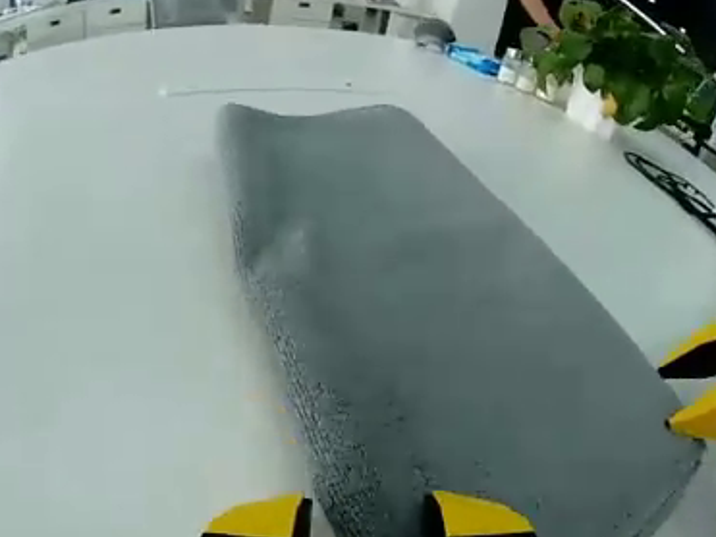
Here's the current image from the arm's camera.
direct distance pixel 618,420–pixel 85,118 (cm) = 49.7
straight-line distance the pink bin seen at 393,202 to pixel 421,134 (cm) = not in view
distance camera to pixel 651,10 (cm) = 374.2
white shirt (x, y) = can't see any white shirt
